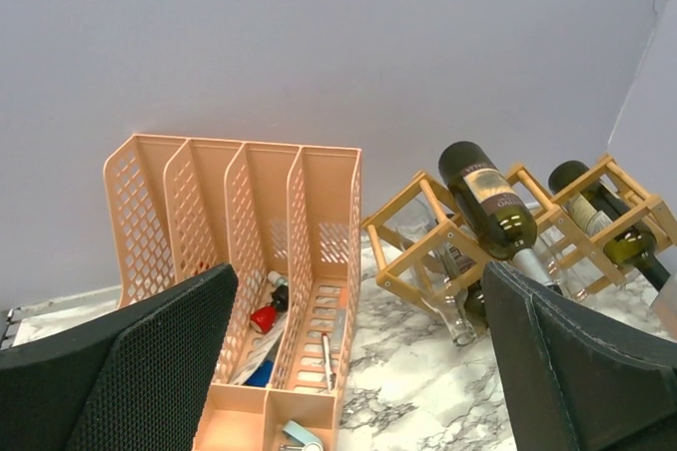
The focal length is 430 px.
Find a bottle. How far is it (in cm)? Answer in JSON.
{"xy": [494, 211], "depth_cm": 53.0}
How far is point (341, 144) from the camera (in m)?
0.733
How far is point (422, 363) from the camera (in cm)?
64.5
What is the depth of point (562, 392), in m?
0.089
